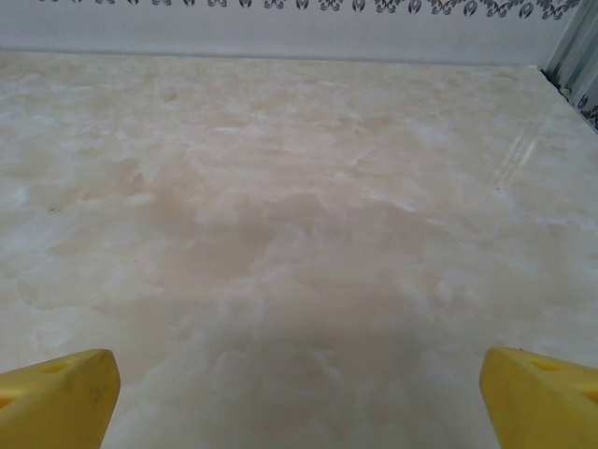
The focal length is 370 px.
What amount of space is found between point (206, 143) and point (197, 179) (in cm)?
4.2

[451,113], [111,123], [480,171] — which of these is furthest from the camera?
[451,113]

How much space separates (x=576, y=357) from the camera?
17.9 cm

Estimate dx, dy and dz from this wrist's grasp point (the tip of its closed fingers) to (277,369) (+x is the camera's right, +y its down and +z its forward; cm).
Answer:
(-1.1, 3.0, 7.8)

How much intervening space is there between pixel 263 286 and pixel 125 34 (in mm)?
357

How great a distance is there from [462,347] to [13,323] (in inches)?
8.85

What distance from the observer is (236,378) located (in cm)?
16.8

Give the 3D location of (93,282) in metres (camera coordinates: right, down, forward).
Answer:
(-0.112, 0.030, 0.199)

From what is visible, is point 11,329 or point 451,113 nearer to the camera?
point 11,329

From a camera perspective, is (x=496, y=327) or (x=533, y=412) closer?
(x=533, y=412)

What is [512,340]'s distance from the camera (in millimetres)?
184

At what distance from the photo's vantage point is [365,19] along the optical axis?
39.7 centimetres

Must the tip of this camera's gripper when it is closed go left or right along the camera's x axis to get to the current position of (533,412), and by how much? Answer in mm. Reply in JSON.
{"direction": "right", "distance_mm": 47}

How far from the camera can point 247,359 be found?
0.571ft

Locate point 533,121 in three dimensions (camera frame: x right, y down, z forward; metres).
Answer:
(0.207, -0.095, 0.323)

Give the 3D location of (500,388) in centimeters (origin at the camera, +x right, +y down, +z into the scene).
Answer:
(4.7, 3.8, 8.6)

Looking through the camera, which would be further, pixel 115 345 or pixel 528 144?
pixel 528 144

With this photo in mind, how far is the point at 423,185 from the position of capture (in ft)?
0.854

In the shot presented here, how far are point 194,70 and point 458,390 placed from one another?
35.0 cm

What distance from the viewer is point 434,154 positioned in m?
0.285

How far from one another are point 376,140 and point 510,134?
118 mm

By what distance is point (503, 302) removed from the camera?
0.199m

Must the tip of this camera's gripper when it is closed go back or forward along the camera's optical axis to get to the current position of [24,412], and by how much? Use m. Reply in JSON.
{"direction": "back", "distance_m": 0.029}

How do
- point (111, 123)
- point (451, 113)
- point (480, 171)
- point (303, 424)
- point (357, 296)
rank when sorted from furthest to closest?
point (451, 113), point (111, 123), point (480, 171), point (357, 296), point (303, 424)

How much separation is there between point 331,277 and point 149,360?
10.1 centimetres

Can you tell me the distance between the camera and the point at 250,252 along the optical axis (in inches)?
8.52

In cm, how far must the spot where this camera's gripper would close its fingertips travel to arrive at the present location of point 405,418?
9.3
